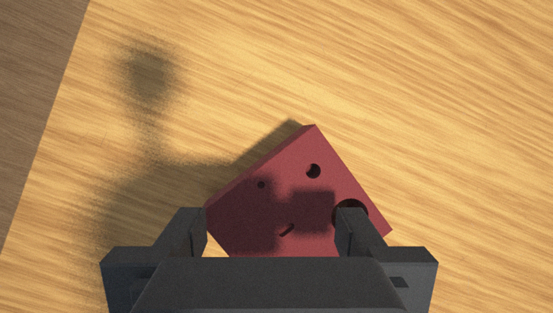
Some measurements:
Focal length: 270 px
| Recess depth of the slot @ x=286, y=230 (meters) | 0.004 |
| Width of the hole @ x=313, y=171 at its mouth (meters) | 0.010 |
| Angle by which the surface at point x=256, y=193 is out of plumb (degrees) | 90 |
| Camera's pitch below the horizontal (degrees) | 83 |
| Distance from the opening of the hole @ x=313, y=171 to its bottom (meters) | 0.014 |
